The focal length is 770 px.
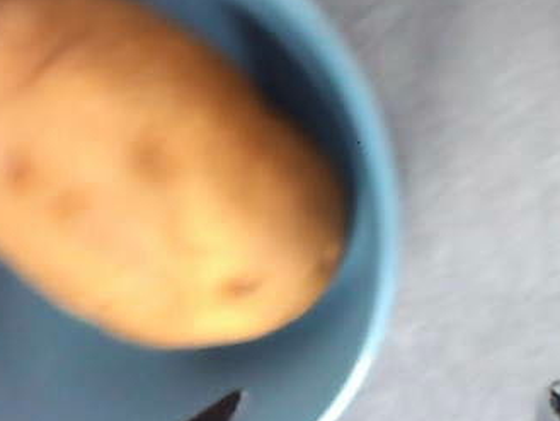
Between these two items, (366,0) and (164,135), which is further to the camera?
(366,0)

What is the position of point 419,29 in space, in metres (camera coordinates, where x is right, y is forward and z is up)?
(0.035, 0.191, 0.045)

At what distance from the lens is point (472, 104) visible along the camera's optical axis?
0.625 ft

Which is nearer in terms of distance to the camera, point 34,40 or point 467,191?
point 34,40

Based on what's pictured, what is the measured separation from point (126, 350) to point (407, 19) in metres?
0.111

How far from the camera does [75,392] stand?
0.196 metres

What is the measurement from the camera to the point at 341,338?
6.73 inches

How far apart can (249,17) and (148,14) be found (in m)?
0.021

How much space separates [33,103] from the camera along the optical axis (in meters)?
0.155

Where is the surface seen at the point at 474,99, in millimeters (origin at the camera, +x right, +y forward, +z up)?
(49, 190, 28)

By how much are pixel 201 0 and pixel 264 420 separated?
0.308 ft

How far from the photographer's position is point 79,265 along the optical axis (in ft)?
0.524

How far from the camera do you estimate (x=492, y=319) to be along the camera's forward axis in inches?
7.87

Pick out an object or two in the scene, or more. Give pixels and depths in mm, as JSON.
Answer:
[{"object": "potato", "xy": [131, 162], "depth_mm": 153}]

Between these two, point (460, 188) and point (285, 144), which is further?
point (460, 188)

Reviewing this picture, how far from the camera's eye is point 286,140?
171 millimetres

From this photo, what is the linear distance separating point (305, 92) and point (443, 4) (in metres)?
0.042

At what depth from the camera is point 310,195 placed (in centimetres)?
16.7
